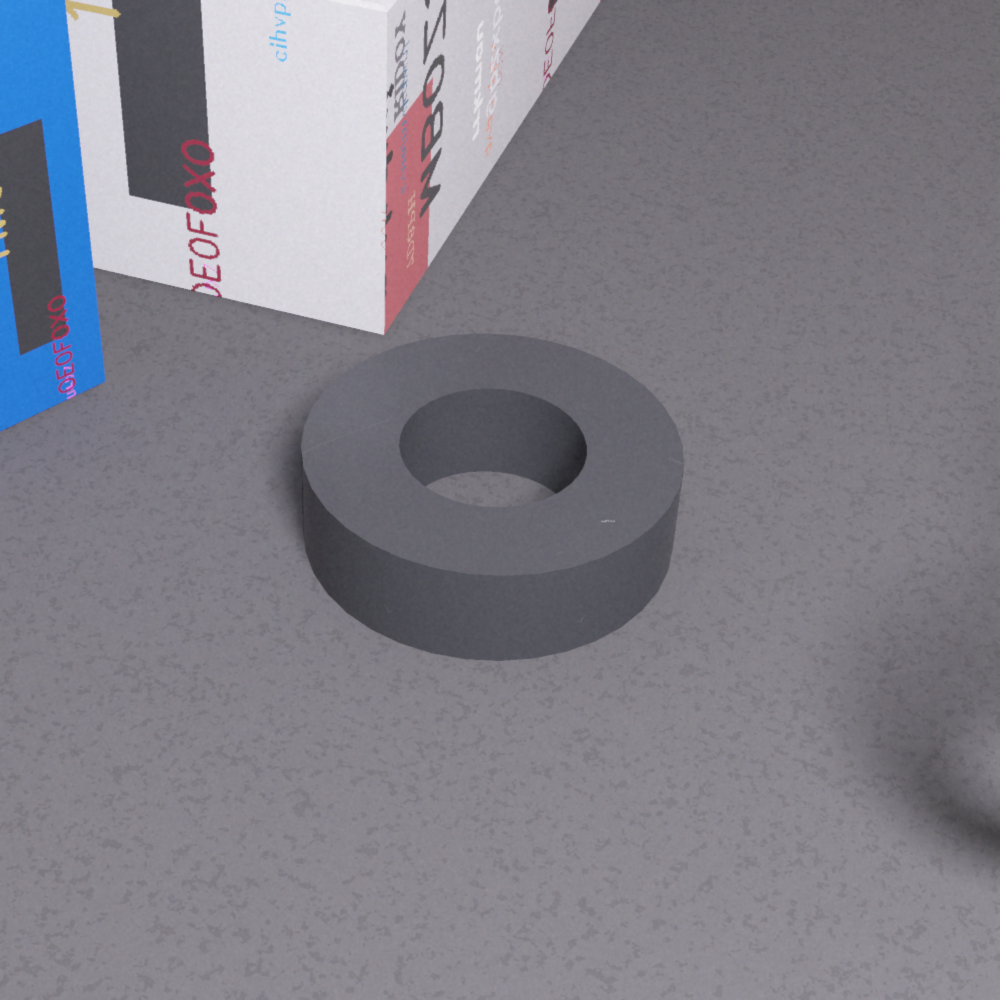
(1) Work out how far the point at <334, 42> is from the camera's viewpoint.
(a) 17.0 centimetres (b) 35.1 centimetres
Solution: b
(2) is the point at <29, 292> nearer to camera compared to the point at <582, 5>
(a) No (b) Yes
Solution: b
(3) Does the point at <325, 454> appear closer to the camera than the point at <389, 303> in this picture?
(a) No (b) Yes
Solution: b
(4) How far back from the lens is the point at <906, 666>?
(a) 20.9 centimetres (b) 13.4 centimetres (c) 8.6 centimetres (d) 32.6 centimetres
Solution: d
(5) i need the depth for the point at <37, 25>
(a) 67.0 centimetres (b) 15.4 centimetres (c) 32.1 centimetres
Solution: c
(6) In three-dimensional space, how far apart are the point at <29, 292> and the point at <334, 42>?
(a) 7.0 centimetres (b) 3.6 centimetres (c) 26.6 centimetres (d) 13.7 centimetres
Solution: a
